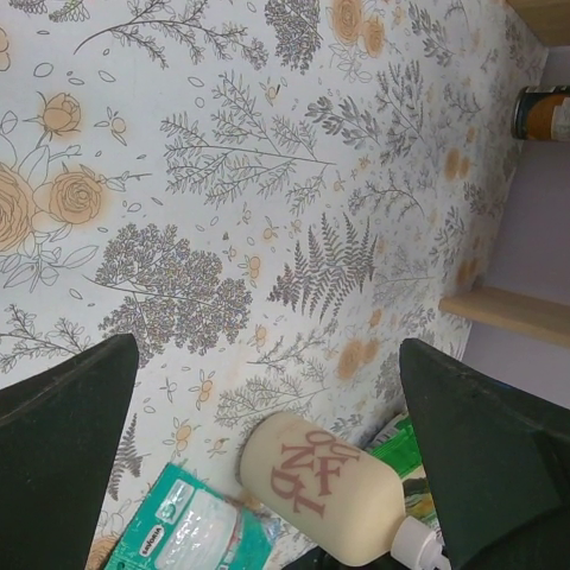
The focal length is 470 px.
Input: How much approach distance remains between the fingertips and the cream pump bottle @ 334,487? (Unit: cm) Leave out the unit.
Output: 2.2
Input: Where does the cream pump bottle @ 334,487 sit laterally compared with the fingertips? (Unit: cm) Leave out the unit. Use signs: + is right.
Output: +4.7
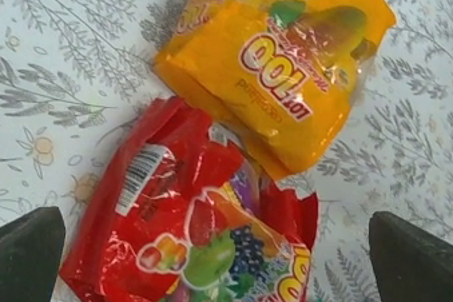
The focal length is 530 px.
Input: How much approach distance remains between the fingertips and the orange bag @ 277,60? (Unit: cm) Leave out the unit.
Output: 19.6
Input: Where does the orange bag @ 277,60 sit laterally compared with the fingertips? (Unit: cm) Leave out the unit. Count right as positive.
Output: +3.9
